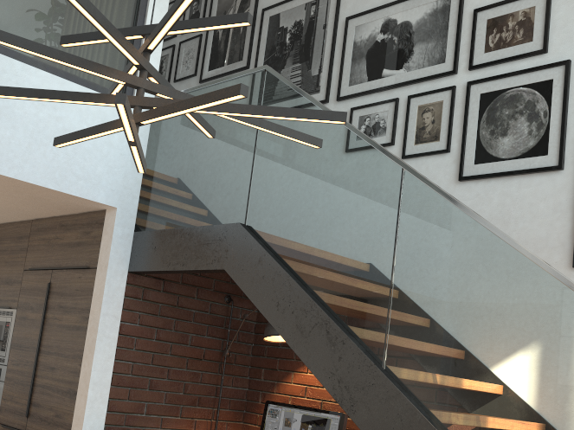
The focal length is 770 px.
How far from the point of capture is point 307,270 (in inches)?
154

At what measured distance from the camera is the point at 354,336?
361 centimetres

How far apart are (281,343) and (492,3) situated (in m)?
2.65

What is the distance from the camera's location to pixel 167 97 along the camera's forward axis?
2.06 m

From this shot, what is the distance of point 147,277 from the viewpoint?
5089 millimetres

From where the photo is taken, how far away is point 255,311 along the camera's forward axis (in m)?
5.79

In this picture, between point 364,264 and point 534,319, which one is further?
point 364,264

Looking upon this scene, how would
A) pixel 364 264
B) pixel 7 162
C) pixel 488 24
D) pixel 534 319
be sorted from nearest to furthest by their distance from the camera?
pixel 534 319
pixel 364 264
pixel 7 162
pixel 488 24

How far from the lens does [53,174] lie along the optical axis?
464cm

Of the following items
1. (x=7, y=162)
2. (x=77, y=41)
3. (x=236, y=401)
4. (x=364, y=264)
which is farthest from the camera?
(x=236, y=401)

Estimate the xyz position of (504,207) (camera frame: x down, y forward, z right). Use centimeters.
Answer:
(-4, 456, 125)

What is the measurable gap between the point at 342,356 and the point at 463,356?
606 millimetres

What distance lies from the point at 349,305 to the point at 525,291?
0.88m

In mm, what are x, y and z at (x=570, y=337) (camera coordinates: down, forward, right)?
(457, 2915, 1048)

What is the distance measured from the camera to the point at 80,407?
4717 millimetres

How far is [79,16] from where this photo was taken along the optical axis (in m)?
4.91

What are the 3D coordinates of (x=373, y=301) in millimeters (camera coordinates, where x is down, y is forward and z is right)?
(402, 3584, 399)

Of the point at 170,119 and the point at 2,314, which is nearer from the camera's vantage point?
the point at 170,119

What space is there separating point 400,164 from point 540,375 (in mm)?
1180

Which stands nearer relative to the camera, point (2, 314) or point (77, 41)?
point (77, 41)

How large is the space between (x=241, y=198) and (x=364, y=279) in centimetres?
107

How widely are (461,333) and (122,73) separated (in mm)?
1903

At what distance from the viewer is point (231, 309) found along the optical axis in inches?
218
